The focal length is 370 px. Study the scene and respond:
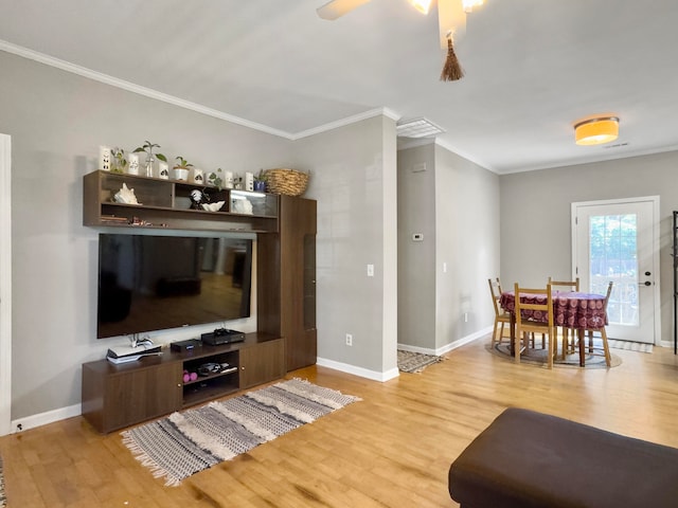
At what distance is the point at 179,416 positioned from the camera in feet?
9.42

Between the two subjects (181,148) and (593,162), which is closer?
(181,148)

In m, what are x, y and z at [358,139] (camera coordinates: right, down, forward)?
(0.21, -1.22, 3.99)

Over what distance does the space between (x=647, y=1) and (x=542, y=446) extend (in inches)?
99.4

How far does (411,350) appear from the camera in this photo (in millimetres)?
4895

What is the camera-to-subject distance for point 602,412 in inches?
119

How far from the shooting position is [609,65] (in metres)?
2.91

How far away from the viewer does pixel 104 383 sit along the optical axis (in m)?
2.62

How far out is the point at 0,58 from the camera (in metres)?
2.62

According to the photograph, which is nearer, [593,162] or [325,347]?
[325,347]

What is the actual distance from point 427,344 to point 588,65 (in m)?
3.33

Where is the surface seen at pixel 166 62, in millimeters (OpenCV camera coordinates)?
(-1326, -1473, 2889)

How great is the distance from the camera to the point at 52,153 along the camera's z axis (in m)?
2.82

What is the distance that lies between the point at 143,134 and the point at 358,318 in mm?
2680

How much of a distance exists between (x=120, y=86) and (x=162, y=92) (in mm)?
340

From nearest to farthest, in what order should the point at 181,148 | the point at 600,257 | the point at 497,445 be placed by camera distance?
1. the point at 497,445
2. the point at 181,148
3. the point at 600,257

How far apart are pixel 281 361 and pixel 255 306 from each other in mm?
722

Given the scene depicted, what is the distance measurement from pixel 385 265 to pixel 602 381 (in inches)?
96.7

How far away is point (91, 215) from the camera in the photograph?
2840 millimetres

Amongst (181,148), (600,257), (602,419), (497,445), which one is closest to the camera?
(497,445)

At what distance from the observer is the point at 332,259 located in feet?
13.9

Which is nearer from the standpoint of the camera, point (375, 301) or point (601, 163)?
point (375, 301)

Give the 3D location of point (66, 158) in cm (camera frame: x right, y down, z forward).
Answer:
(-210, -74, 288)
